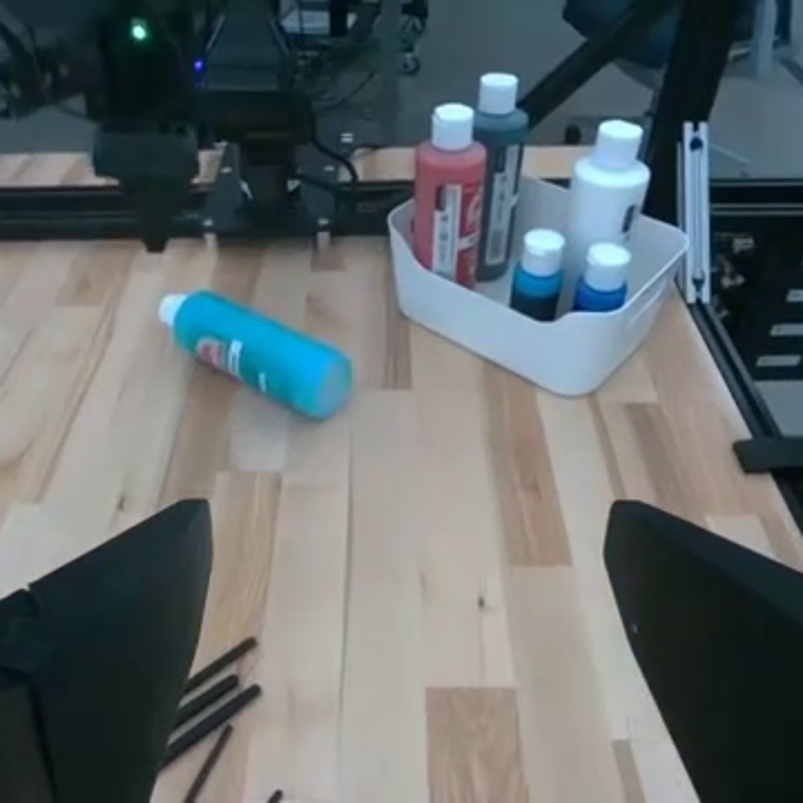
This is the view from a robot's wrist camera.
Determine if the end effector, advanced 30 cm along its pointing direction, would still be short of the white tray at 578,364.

yes

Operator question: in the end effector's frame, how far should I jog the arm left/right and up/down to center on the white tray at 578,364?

14.1 cm right / 8.7 cm down

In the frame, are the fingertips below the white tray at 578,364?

yes

